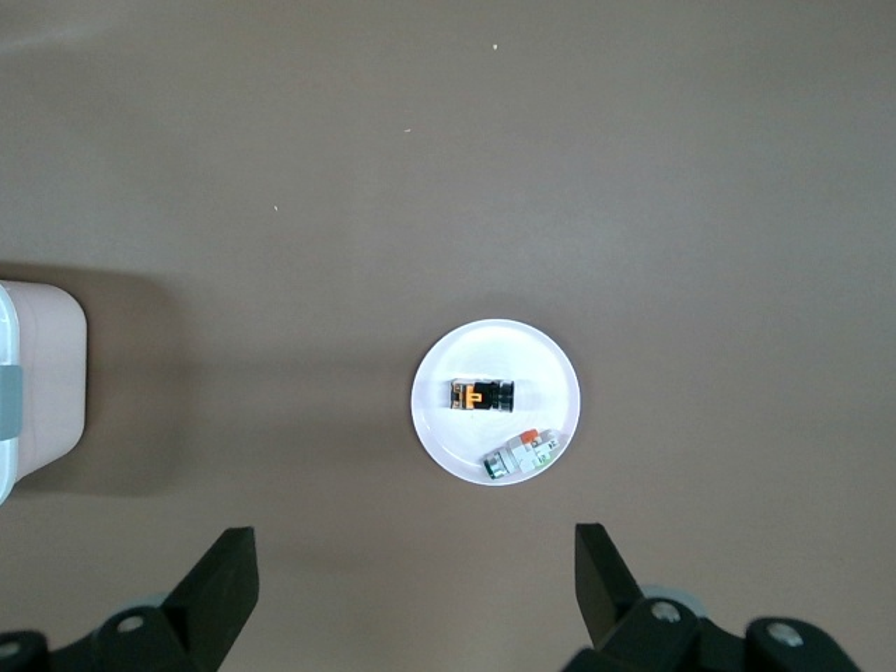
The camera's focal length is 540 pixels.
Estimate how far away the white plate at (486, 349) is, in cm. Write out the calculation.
Physical size ≈ 18.4 cm
Opposite edges: (412, 402), (578, 402)
Size in pixels = 578 − 412 = 166 px
Distance = focal length × physical size ÷ size in pixels = 540 × 18.4 ÷ 166 = 59.9 cm
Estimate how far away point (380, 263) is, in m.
0.601
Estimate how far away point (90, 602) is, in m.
0.636
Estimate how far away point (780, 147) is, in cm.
58.3
